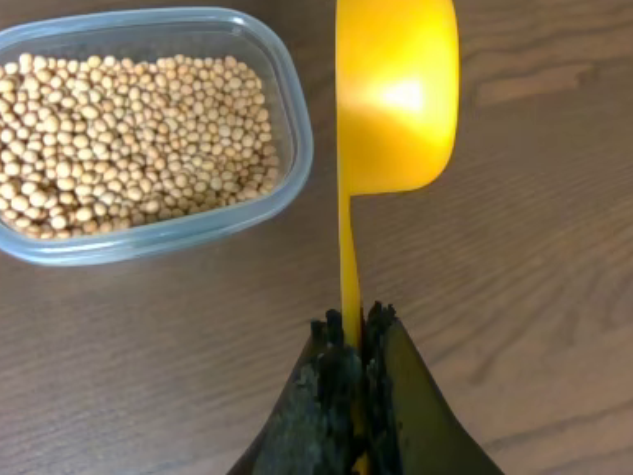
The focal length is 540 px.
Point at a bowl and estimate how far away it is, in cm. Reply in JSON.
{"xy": [203, 32], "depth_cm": 28.6}
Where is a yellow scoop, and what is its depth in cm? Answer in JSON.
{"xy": [400, 58], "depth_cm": 11.9}
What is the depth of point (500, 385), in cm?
34.0
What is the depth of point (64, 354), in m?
0.28
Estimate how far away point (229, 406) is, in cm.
29.4
